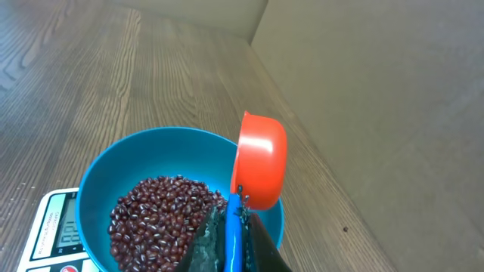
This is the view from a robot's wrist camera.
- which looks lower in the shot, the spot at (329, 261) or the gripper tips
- In the shot, the spot at (329, 261) appears lower than the gripper tips.
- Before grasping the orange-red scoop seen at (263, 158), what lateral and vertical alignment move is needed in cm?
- To face the orange-red scoop seen at (263, 158) head-on, the hand should translate 1.3 cm right and 0.0 cm up.
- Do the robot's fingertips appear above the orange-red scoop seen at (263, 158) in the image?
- No.
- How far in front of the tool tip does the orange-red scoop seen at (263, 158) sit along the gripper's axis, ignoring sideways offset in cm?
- In the pointing direction, the distance still to close between the jaws and the orange-red scoop seen at (263, 158) is 5.1 cm.
